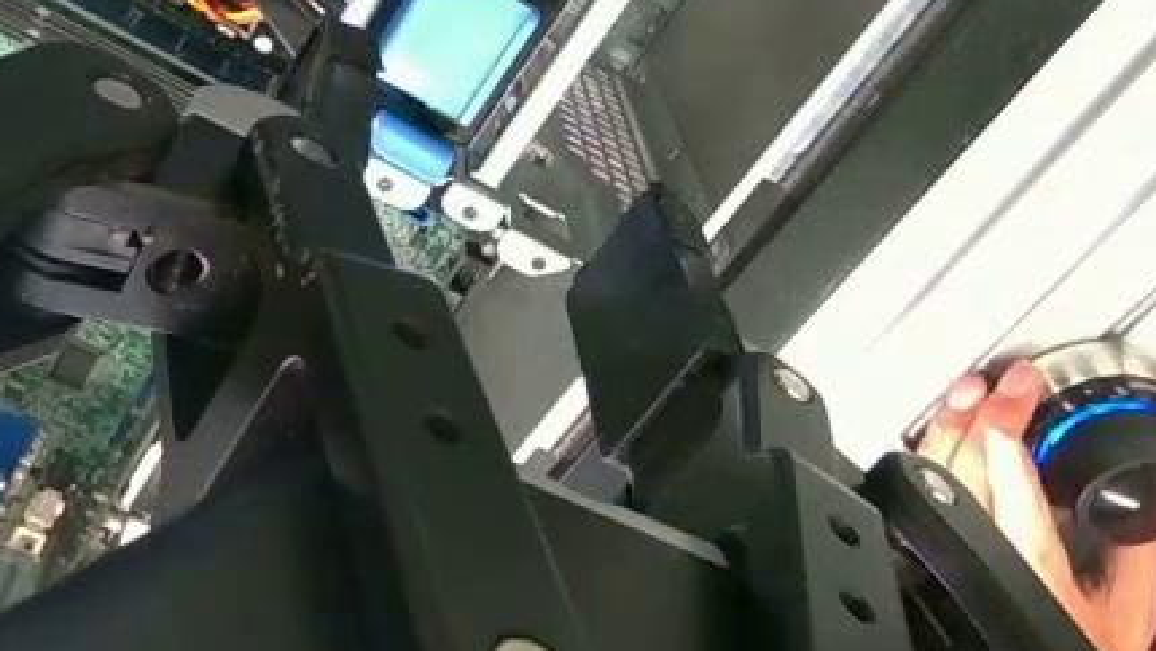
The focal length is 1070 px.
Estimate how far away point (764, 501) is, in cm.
9.4
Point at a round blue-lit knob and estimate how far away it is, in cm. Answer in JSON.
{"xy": [1108, 429], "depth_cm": 39.6}
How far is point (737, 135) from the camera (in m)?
0.26
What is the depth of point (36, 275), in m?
0.10
